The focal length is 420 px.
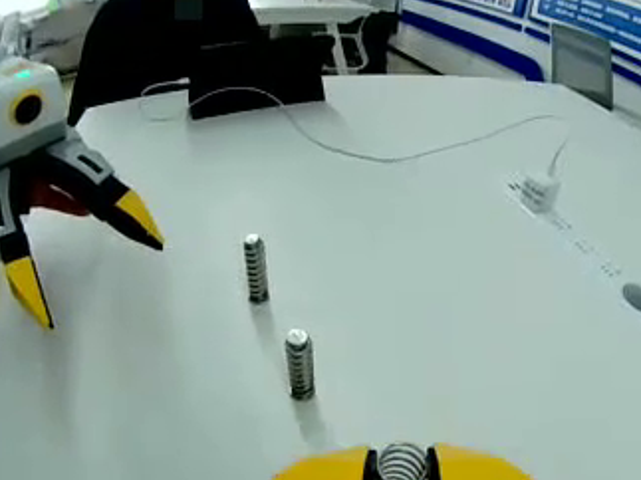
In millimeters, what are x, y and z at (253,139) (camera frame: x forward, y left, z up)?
(559, 95, 136)

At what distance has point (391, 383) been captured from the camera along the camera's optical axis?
0.263 m

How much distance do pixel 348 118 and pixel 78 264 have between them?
0.444 m

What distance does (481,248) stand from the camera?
0.380 meters

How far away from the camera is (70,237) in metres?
0.385

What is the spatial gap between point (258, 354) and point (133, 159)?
1.189ft

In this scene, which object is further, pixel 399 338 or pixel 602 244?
pixel 602 244

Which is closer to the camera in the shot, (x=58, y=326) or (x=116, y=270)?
(x=58, y=326)

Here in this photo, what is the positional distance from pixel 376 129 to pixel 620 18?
82.13 inches

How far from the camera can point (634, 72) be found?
1.625 meters

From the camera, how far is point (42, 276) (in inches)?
13.27

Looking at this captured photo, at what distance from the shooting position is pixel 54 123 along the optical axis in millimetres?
258

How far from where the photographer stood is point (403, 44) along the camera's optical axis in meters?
3.968

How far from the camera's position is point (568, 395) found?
0.246 m

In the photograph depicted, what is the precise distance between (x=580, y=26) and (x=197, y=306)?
8.544 ft

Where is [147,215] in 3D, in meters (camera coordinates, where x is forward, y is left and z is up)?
(0.281, 0.124, 0.018)

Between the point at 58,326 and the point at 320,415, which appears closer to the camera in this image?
the point at 320,415

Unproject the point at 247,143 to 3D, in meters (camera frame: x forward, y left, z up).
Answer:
(0.550, 0.102, 0.128)

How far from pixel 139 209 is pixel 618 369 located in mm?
384

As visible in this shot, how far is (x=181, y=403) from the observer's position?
249mm

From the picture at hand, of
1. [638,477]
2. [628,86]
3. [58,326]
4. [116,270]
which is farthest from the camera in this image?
[628,86]

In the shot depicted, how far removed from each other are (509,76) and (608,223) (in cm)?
268.1

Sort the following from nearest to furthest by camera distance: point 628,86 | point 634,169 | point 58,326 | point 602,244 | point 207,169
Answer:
point 58,326, point 602,244, point 207,169, point 634,169, point 628,86
